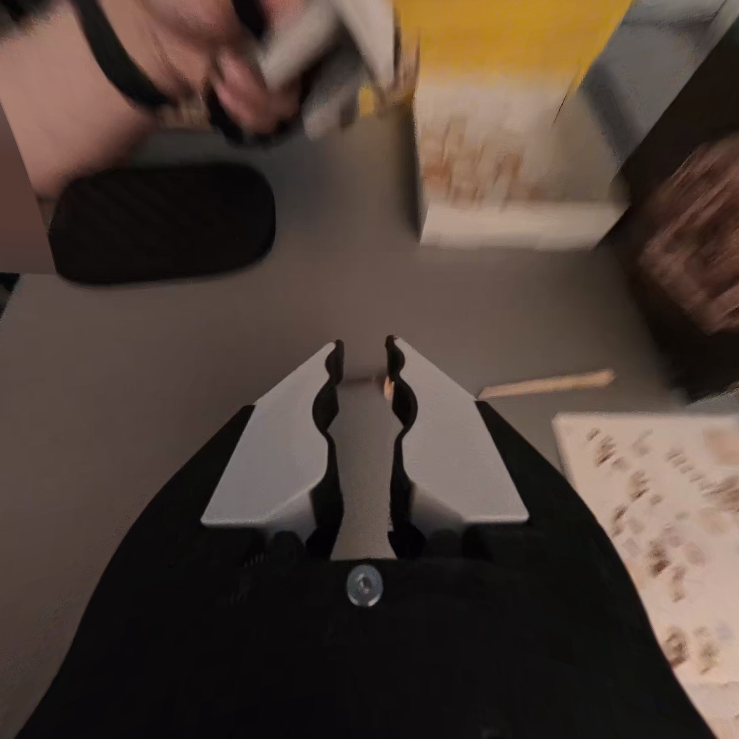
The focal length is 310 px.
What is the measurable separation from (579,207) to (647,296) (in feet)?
0.375

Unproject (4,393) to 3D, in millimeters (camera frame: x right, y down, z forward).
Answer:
(-258, 17, 220)

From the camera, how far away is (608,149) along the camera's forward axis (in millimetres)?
345

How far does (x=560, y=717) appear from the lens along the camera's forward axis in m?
0.038

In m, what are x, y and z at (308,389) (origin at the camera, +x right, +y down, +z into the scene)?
(-0.020, 0.007, 0.101)

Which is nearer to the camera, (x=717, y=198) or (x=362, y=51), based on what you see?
(x=362, y=51)

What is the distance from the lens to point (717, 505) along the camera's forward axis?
8.05 inches

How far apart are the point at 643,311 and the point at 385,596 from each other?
0.323 metres

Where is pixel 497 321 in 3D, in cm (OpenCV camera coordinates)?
(10.7, -4.0, 25.9)

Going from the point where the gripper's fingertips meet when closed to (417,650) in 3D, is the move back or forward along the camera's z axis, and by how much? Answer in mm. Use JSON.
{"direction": "back", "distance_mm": 110}

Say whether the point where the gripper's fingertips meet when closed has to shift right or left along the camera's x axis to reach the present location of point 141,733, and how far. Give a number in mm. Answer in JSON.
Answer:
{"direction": "left", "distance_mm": 26}

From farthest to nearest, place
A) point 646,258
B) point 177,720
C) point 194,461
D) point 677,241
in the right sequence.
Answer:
point 646,258, point 677,241, point 194,461, point 177,720

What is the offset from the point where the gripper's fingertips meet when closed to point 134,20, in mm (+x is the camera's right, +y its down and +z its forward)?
(-136, -191, 28)

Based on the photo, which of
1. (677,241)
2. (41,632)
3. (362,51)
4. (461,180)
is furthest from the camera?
(461,180)

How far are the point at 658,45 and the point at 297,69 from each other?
0.599m

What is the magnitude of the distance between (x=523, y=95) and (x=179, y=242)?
383mm

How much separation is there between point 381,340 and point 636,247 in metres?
0.231

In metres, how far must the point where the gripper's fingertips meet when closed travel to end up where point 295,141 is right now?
0.302

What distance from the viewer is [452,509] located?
6.5cm

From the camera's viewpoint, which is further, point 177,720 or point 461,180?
point 461,180

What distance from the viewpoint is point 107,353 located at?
235 mm

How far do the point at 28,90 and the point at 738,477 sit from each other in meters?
0.577

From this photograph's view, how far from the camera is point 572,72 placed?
326mm

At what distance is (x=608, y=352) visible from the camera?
25.2 centimetres

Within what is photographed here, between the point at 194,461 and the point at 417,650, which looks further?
the point at 194,461

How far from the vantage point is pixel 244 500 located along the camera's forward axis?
6.7 centimetres

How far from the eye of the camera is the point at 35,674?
16.2cm
